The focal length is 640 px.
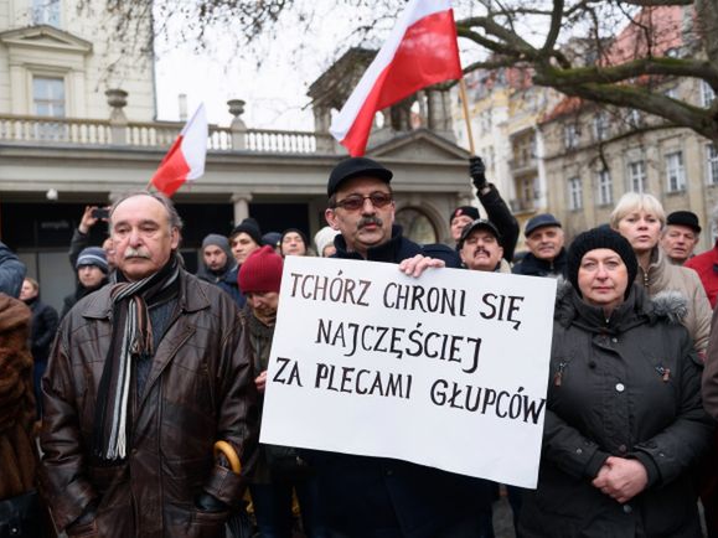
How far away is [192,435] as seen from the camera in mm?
2497

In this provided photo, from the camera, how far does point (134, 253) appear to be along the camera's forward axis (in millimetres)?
2609

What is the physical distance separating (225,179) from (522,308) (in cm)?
1869

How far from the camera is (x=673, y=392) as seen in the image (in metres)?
2.60

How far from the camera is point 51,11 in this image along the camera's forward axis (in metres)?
20.3

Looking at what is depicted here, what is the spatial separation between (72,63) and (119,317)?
22.4m

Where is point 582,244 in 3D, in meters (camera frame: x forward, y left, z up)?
(2.82, -0.98, 0.11)

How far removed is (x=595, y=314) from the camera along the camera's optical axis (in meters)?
2.69

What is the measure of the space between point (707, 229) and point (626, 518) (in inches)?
1536

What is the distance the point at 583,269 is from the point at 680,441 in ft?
2.54

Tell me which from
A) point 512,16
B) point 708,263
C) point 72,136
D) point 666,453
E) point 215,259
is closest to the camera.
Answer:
point 666,453

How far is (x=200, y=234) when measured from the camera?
70.9 ft

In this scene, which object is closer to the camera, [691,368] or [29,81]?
[691,368]

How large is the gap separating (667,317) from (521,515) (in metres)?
1.08

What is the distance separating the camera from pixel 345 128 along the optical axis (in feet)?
12.7

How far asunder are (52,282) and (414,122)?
14353 millimetres

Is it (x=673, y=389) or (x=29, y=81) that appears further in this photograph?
(x=29, y=81)

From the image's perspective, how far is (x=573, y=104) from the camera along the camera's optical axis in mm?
14587

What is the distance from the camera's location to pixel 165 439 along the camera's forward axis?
8.02 feet

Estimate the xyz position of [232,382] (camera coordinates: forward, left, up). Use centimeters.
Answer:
(263, 53, -47)

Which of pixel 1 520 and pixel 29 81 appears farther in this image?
pixel 29 81

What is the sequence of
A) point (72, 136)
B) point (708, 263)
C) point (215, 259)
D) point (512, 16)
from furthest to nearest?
1. point (72, 136)
2. point (512, 16)
3. point (215, 259)
4. point (708, 263)

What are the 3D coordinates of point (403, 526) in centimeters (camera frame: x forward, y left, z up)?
(247, -17, -100)
